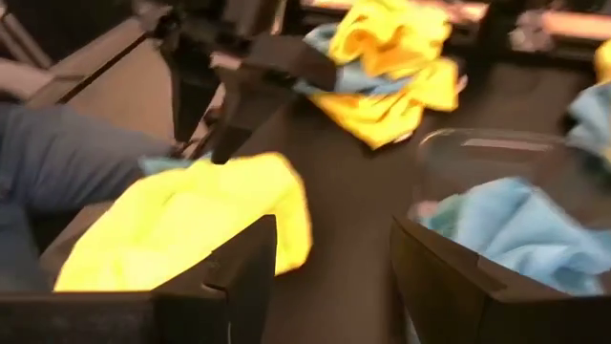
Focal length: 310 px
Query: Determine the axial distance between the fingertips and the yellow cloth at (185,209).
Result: I'd say 17.8 cm.
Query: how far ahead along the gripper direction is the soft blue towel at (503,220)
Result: 11.1 cm in the pointing direction.
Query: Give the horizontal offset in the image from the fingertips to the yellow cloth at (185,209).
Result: Best guess: 13.1 cm left.
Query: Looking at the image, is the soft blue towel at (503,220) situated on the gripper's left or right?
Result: It's right for the soft blue towel at (503,220).
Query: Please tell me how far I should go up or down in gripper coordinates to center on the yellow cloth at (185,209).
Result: The gripper's vertical error to the yellow cloth at (185,209), expressed in its own frame, is 8.5 cm down.
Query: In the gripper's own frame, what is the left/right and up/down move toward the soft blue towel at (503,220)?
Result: The gripper should go 13.9 cm right and 5.9 cm down.
